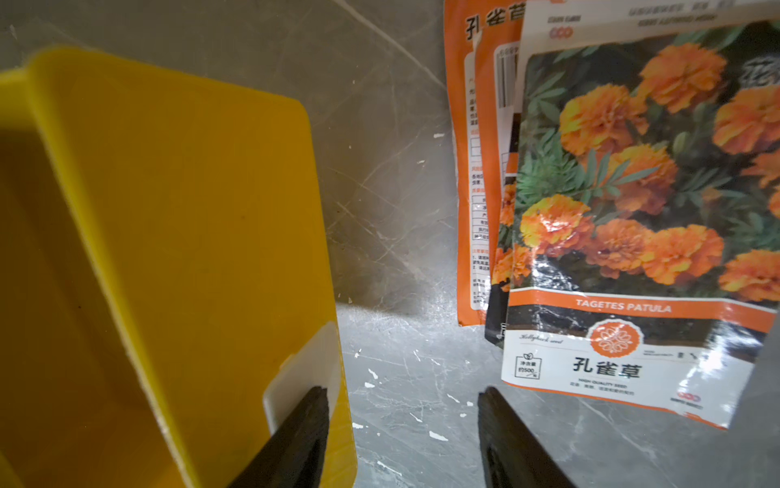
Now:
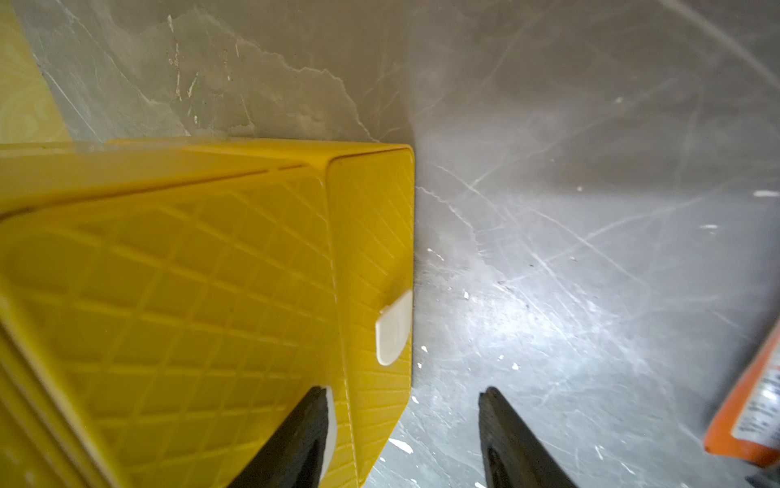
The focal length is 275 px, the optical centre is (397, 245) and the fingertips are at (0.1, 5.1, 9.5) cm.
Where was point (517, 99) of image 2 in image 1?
[298, 85]
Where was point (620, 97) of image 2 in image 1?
[354, 80]
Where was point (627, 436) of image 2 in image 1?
[428, 334]
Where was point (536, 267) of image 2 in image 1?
[341, 212]
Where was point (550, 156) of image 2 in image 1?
[327, 125]
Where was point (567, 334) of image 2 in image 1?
[372, 262]
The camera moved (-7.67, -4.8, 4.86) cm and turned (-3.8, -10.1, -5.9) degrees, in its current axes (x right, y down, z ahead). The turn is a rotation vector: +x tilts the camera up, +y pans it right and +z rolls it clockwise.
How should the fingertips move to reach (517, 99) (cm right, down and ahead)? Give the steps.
Match in image 1: (298, 85)
Lens distortion: small
Without the rotation = (298, 85) rotated by (3.8, 10.1, 5.9) degrees = (365, 60)
Disparity in x = 365 - 517 = -152 px
Pixels from centre = 365 - 397 = -32 px
Depth = (focal length × move right - pixels from centre × move ahead) / disparity = (275 × (-7.67) - (-32) × 4.86) / (-152) = (-2109.25 - (-155.52)) / (-152) = -1953.73 / (-152) = 12.9 cm
Right of the camera ≈ 5.6 cm
Down from the camera ≈ -6.3 cm
Offset = (right, down, depth) - fingertips = (5.6, -6.3, 12.9) - (0.1, 5.1, 9.5) = (5.5, -11.4, 3.4) cm
If I closed now, would that point be between the fingertips? no
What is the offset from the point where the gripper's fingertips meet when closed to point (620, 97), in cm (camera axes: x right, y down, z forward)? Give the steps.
Match in image 1: (354, 80)
Lens distortion: small
Without the rotation = (354, 80) rotated by (3.8, 10.1, 5.9) degrees = (421, 54)
Disparity in x = 421 - 620 = -199 px
Pixels from centre = 421 - 397 = 24 px
Depth = (focal length × move right - pixels from centre × move ahead) / disparity = (275 × (-7.67) - 24 × 4.86) / (-199) = (-2109.25 - 116.64) / (-199) = -2225.89 / (-199) = 11.2 cm
Right of the camera ≈ 9.1 cm
Down from the camera ≈ -5.6 cm
Offset = (right, down, depth) - fingertips = (9.1, -5.6, 11.2) - (0.1, 5.1, 9.5) = (9.0, -10.7, 1.7) cm
If I closed now, would that point be between the fingertips? no
